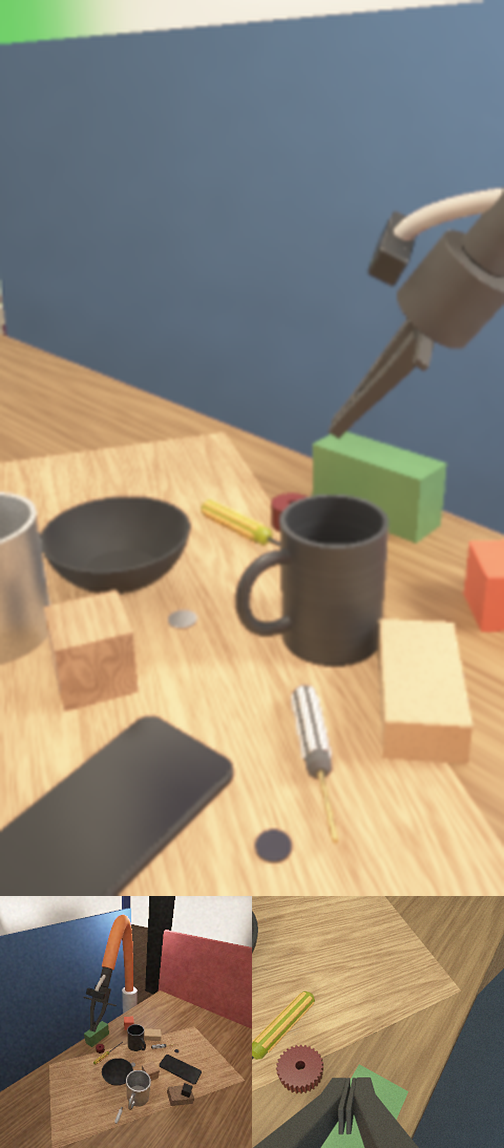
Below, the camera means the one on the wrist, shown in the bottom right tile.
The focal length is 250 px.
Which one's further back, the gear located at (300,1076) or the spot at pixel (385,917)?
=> The spot at pixel (385,917)
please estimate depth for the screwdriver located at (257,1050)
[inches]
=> Roughly 7.8 inches
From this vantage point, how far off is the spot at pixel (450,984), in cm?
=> Roughly 30.1 centimetres
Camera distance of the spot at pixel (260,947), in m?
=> Roughly 0.267 metres
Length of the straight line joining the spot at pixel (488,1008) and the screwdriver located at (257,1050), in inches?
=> Roughly 45.7 inches
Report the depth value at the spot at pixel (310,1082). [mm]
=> Roughly 189 millimetres
